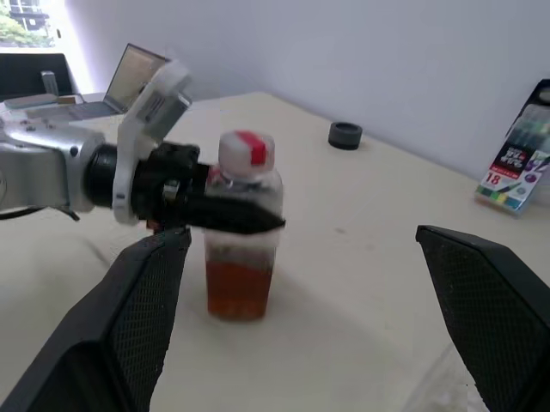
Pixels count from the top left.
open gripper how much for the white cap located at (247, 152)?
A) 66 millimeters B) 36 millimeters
B) 36 millimeters
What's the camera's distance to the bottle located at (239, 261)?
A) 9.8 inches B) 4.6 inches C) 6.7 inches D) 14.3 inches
A) 9.8 inches
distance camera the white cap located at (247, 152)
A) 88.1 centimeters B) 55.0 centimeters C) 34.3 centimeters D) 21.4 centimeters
D) 21.4 centimeters
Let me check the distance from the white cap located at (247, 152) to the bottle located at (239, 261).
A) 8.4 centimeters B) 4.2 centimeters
A) 8.4 centimeters
